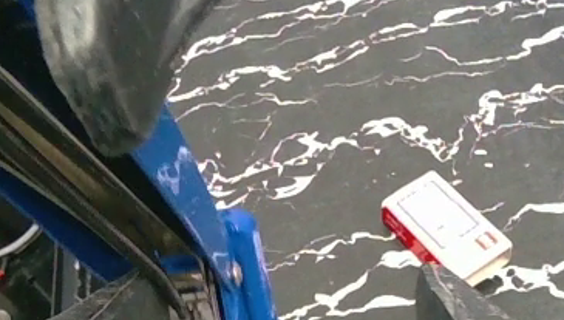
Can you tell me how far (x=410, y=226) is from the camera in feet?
1.21

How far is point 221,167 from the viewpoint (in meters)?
0.45

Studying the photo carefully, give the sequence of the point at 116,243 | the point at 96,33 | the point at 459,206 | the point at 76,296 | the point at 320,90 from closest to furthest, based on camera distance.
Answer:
the point at 96,33, the point at 116,243, the point at 459,206, the point at 76,296, the point at 320,90

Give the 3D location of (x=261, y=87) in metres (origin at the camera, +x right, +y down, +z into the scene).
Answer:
(-0.014, -0.053, 0.500)

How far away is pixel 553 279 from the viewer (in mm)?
342

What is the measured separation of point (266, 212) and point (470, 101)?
15.5 centimetres

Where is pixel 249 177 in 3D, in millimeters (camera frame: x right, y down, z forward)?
(-20, 12, 441)

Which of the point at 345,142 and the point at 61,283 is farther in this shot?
the point at 345,142

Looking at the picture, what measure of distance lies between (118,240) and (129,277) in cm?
1.8

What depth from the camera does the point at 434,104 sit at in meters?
0.45

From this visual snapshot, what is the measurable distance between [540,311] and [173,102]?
11.93 inches

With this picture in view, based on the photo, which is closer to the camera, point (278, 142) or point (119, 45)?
point (119, 45)

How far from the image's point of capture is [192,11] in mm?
89

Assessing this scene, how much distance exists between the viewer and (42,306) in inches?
15.86

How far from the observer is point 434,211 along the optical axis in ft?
1.22

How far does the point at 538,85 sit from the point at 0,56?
1.374ft

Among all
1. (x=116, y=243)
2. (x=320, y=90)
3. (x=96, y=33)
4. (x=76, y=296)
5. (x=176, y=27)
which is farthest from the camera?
(x=320, y=90)

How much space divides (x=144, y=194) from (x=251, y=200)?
32.1 centimetres

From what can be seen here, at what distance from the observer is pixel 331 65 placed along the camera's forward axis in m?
0.50

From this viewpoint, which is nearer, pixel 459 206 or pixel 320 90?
pixel 459 206

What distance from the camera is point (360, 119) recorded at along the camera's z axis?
0.45 meters

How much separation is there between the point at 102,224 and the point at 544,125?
1.200 ft

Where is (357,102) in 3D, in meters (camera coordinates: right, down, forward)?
(0.053, -0.039, 0.466)
